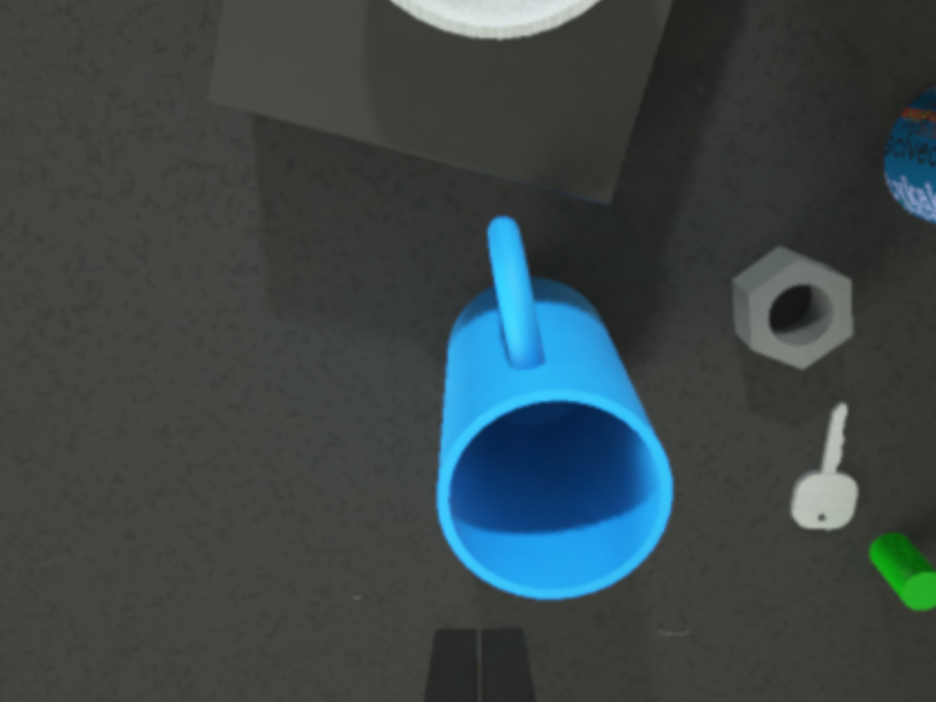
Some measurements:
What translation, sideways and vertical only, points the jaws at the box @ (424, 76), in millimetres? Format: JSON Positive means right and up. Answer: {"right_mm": -16, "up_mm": 115}
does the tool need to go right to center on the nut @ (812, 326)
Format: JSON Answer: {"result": true}
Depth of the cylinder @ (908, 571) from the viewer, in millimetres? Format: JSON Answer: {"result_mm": 335}
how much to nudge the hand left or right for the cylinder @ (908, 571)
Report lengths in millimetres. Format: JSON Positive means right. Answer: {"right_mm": 176}
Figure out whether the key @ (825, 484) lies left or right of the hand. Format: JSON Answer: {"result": "right"}
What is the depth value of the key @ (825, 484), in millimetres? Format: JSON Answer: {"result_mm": 347}
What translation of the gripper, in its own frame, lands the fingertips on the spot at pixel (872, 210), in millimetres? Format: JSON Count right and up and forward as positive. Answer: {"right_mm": 154, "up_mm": 65, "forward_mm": 177}
